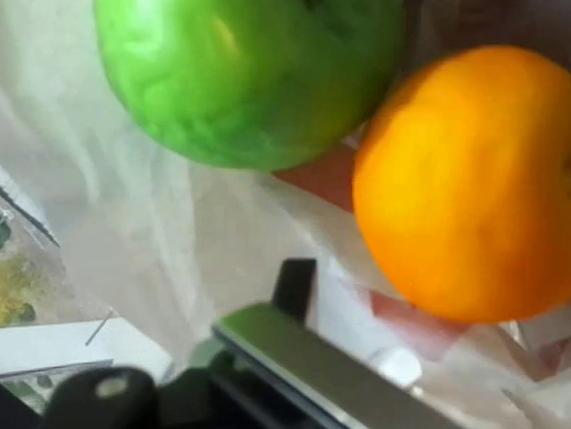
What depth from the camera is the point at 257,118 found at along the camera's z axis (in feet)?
0.532

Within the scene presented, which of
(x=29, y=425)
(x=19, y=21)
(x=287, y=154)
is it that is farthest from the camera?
(x=29, y=425)

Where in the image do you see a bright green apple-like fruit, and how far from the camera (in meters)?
(248, 10), 0.152 meters

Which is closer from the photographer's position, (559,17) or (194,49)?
(194,49)

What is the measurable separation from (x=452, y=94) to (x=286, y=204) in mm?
68

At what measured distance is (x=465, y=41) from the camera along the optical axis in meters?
0.215

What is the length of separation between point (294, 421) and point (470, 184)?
81 mm

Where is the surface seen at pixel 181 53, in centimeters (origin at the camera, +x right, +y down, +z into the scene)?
(-2.1, -3.3, 15.5)

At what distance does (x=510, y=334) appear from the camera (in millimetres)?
232

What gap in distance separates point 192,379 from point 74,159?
0.102 meters

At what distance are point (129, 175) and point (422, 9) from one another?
0.093 meters

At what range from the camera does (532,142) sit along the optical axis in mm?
160

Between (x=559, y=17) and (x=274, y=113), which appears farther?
(x=559, y=17)

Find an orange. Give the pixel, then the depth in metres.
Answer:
[486, 187], 0.160 metres

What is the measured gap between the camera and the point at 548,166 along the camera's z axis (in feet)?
0.527

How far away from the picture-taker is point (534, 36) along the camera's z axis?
0.685 ft

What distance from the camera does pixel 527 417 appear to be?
190mm

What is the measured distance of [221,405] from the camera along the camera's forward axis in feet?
0.367

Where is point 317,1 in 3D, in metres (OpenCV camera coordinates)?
(0.007, -0.045, 0.160)
